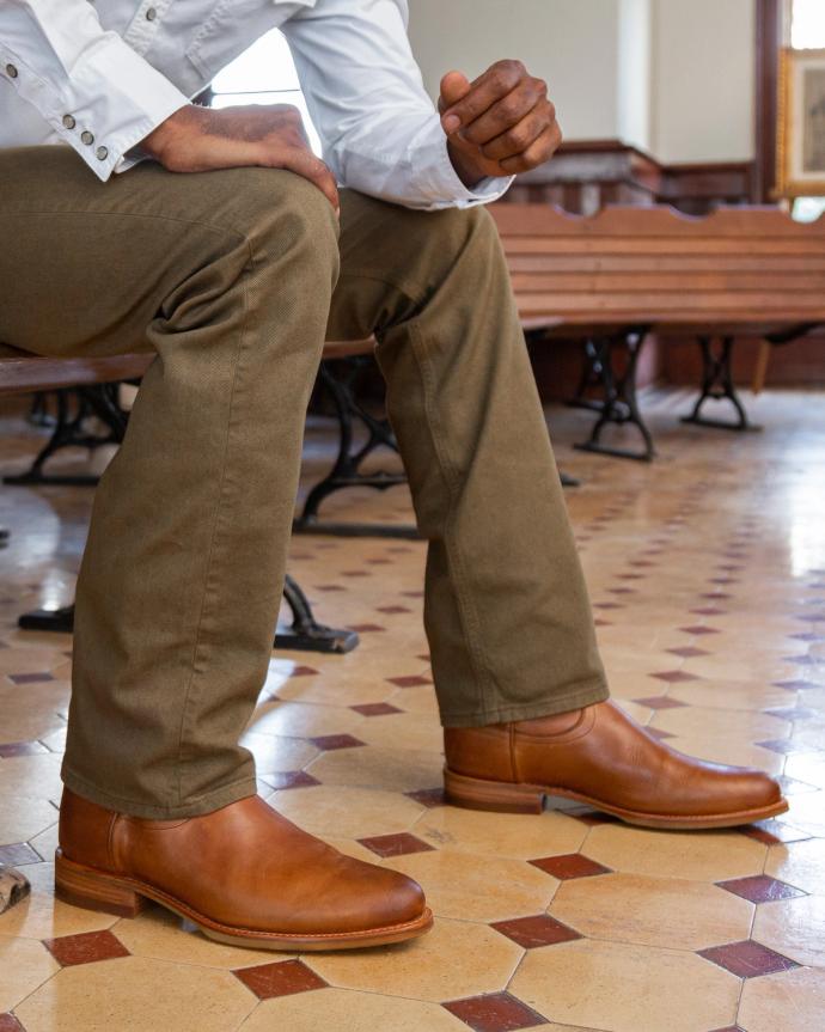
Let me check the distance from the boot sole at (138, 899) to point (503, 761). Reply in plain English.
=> They're about 0.38 meters apart.
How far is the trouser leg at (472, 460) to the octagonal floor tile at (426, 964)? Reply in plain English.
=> ~0.46 meters
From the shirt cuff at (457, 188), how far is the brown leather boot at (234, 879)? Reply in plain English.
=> Straight line: 0.60 meters.
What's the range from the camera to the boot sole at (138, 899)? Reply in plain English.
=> 1.68 meters or so.
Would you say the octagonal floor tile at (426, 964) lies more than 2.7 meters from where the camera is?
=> no
